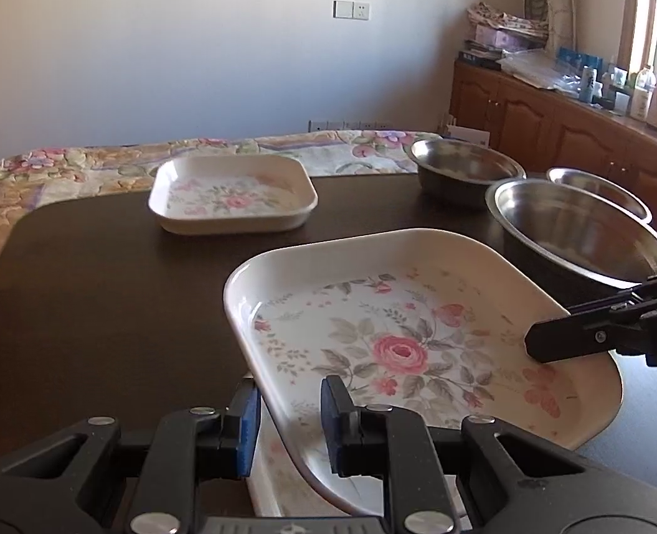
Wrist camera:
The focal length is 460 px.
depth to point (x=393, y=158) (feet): 4.5
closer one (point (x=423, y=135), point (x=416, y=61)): point (x=423, y=135)
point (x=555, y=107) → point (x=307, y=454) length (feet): 6.1
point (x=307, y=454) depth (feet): 0.5
